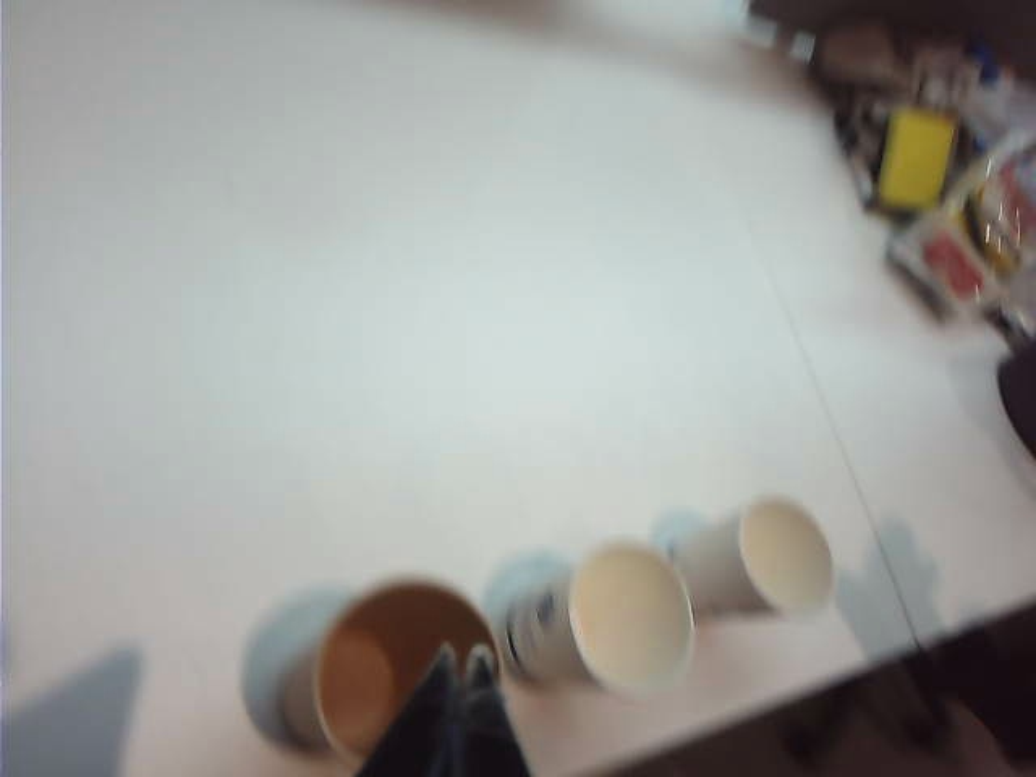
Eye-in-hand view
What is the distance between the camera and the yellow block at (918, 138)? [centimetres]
83 cm
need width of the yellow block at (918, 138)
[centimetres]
8 cm
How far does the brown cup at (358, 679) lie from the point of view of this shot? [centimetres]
35 cm
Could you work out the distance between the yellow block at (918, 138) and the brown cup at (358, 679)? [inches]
32 in
